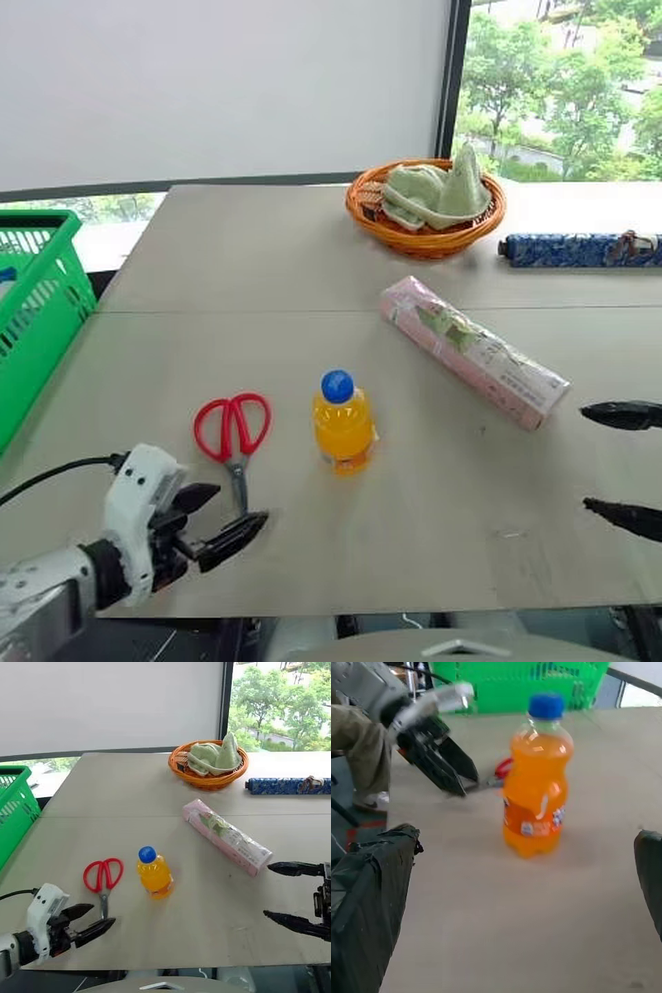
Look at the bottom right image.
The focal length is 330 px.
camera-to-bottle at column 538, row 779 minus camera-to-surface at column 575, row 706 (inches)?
-15.7 inches.
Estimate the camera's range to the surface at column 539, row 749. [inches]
10.9 inches.
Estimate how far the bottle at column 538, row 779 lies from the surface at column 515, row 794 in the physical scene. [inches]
1.0 inches.
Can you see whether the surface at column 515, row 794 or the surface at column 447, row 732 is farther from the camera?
The surface at column 447, row 732.
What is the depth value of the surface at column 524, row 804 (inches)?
11.9 inches.
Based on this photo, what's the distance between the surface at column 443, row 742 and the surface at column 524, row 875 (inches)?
8.6 inches.
